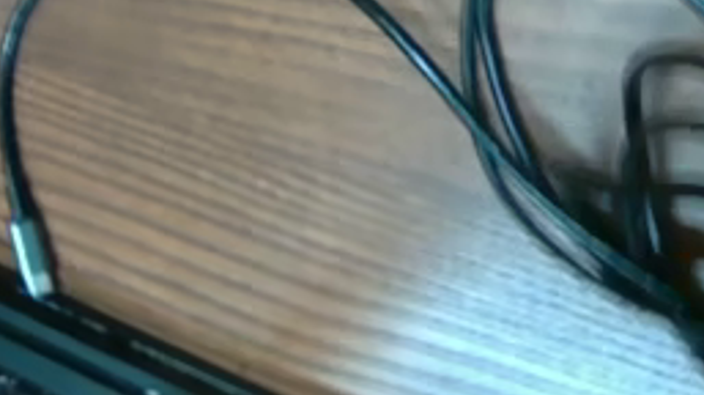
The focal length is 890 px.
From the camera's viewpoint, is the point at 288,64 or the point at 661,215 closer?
the point at 661,215

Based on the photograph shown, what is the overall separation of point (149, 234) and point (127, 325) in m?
0.040

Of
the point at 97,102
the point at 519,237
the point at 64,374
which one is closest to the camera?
the point at 519,237

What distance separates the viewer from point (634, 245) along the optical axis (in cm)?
24.2

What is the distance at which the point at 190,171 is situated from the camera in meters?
0.306

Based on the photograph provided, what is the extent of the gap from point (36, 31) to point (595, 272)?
208 millimetres

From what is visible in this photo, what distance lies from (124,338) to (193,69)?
109 millimetres

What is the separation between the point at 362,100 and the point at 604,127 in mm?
73

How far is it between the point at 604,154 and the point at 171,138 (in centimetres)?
14.6

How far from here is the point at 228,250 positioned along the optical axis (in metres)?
0.309

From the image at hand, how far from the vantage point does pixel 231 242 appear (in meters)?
0.308

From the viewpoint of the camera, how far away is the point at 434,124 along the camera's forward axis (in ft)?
0.856

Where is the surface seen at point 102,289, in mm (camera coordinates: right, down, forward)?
(-91, 33, 341)

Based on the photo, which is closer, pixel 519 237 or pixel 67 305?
pixel 519 237

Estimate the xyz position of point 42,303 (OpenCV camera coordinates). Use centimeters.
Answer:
(-11.7, 3.9, 35.3)

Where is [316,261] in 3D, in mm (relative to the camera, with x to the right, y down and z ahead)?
(-11, 20, 294)

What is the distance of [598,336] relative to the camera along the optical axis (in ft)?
0.845

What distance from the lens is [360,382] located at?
0.301 m

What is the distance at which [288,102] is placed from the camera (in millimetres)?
281

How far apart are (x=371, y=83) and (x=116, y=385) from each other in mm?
153

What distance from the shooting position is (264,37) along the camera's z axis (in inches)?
10.93

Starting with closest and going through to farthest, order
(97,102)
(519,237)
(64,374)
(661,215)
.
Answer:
(661,215) → (519,237) → (97,102) → (64,374)

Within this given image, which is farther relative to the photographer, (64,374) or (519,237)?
(64,374)
